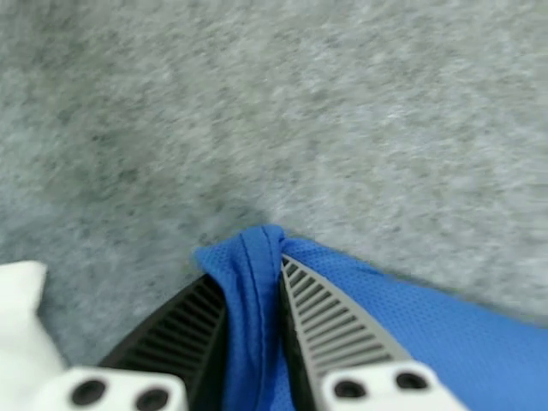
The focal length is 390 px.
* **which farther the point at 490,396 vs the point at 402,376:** the point at 490,396
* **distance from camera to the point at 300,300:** 10.1 centimeters
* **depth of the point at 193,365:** 8.5 centimeters
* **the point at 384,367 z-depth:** 7.7 centimeters
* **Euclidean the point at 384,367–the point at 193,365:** 4.0 centimeters
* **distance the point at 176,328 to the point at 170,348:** 0.6 centimeters
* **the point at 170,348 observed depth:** 8.8 centimeters
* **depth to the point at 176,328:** 9.4 centimeters
